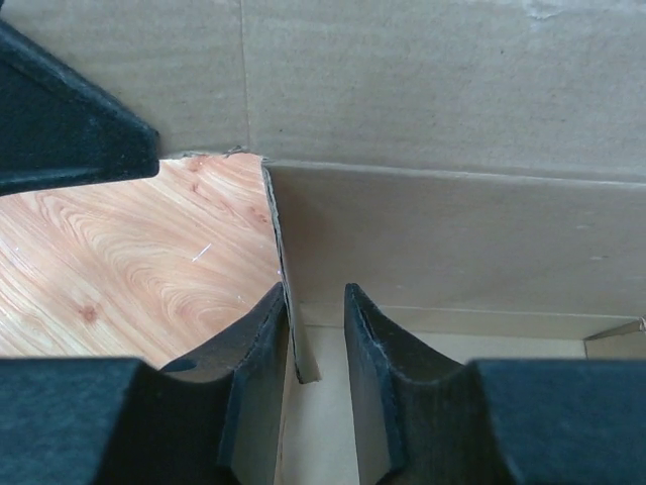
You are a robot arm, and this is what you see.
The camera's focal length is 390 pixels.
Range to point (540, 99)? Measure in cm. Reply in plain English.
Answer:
It's about 8.5 centimeters away.
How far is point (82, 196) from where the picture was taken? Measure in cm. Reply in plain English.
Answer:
Somewhere near 36.4 centimeters.
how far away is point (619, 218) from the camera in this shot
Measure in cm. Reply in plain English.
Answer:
Estimated at 12.5 centimeters.
